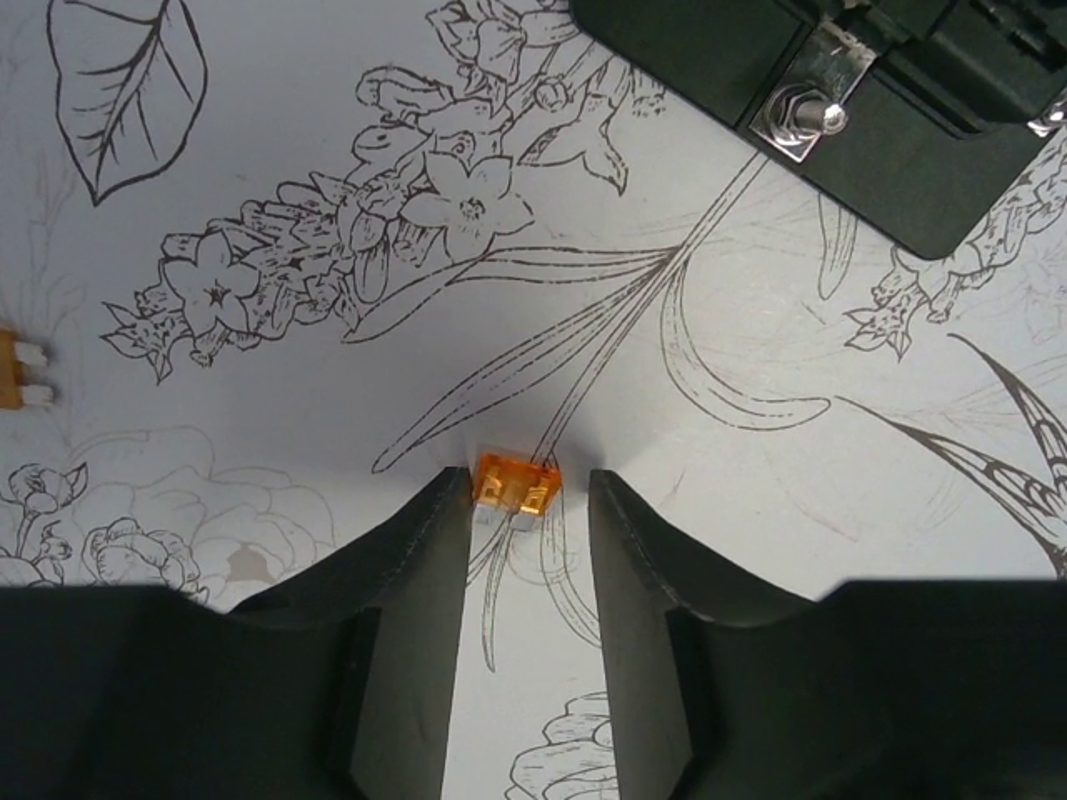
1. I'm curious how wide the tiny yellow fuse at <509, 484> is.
1.9 centimeters
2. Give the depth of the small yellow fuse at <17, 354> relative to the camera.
13.5 centimeters
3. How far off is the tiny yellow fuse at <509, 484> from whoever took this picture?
15.2 centimeters
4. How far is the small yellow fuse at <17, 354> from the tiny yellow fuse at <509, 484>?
10.8 centimeters
